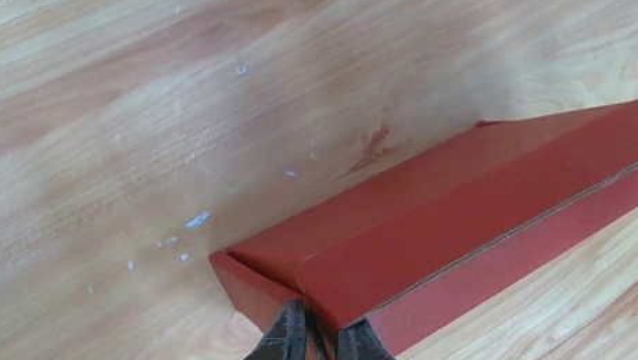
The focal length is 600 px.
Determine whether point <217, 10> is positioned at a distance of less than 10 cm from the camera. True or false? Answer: False.
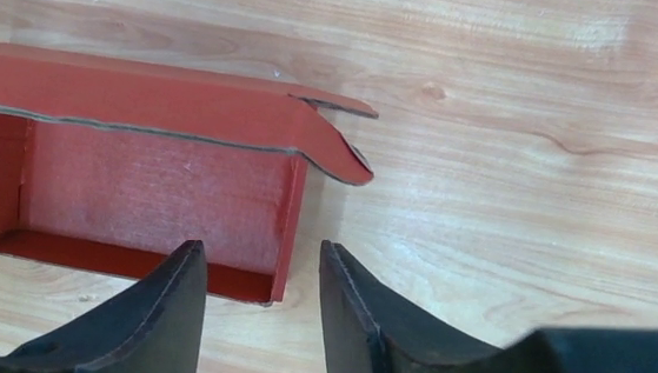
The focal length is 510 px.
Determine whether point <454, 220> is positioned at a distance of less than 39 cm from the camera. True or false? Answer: True.
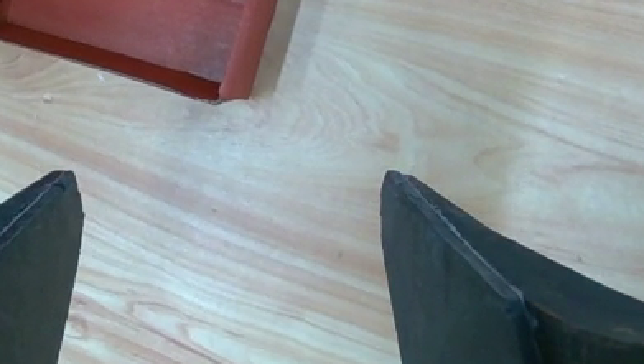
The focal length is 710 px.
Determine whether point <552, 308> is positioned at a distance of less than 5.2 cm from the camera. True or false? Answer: False.
